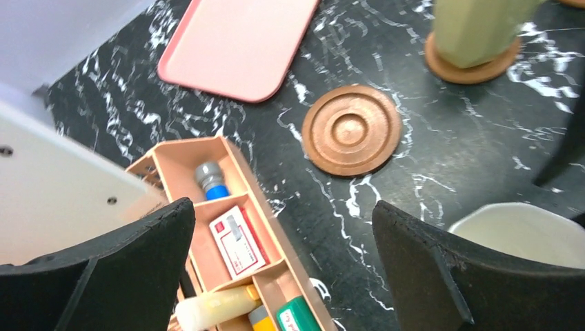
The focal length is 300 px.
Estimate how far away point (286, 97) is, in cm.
38.4
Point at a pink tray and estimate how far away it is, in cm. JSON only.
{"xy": [230, 51], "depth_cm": 43.7}
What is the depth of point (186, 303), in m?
0.207
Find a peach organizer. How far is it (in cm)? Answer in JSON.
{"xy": [165, 167], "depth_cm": 31.3}
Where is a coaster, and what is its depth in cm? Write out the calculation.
Pixel: (352, 123)
Endpoints: (302, 130), (399, 130)
Apparent size = 399 - 302 = 97 px
Physical size: about 10.7 cm
Depth = focal length * physical size / apparent size = 300 * 10.7 / 97 = 33.1 cm
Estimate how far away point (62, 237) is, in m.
0.275
